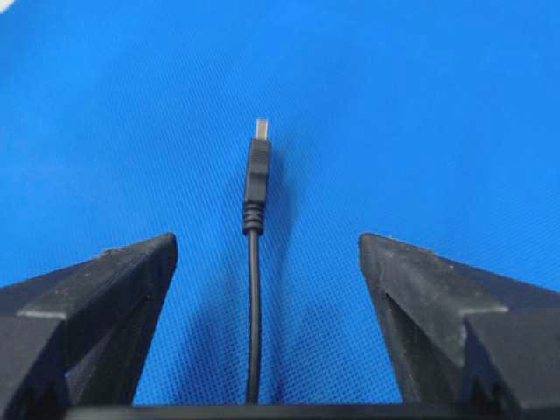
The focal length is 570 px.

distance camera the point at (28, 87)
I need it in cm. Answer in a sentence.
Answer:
The distance between the camera and the point at (28, 87) comes out to 22.9 centimetres.
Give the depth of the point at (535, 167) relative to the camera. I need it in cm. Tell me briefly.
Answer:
The point at (535, 167) is at a depth of 21.3 centimetres.
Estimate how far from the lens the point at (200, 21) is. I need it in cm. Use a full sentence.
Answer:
From the viewpoint of this photo, the point at (200, 21) is 25.5 centimetres away.
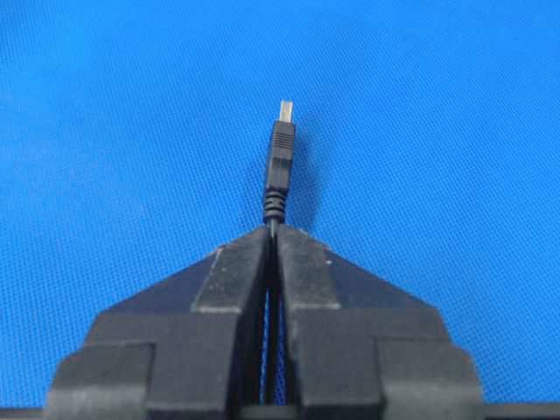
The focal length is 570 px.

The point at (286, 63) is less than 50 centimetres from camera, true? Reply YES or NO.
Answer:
YES.
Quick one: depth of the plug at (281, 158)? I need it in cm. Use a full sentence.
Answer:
The distance between the lens and the plug at (281, 158) is 15.9 centimetres.
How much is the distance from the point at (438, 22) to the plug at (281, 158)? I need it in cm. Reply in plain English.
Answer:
Straight-line distance, the point at (438, 22) to the plug at (281, 158): 12.2 centimetres.
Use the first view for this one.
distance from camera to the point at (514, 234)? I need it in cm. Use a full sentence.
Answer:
The estimated depth of the point at (514, 234) from the camera is 19.7 centimetres.
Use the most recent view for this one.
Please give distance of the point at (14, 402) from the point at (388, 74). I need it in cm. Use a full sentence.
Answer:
A straight line from the point at (14, 402) to the point at (388, 74) would be 17.0 centimetres long.
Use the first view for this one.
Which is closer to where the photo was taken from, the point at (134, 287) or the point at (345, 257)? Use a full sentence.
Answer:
Comparing the point at (134, 287) with the point at (345, 257), the nearer to the camera is the point at (134, 287).
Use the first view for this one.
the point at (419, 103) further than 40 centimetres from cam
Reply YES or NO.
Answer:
NO.
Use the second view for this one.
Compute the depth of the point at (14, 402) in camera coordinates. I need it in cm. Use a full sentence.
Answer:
The point at (14, 402) has a depth from the camera of 15.4 centimetres.
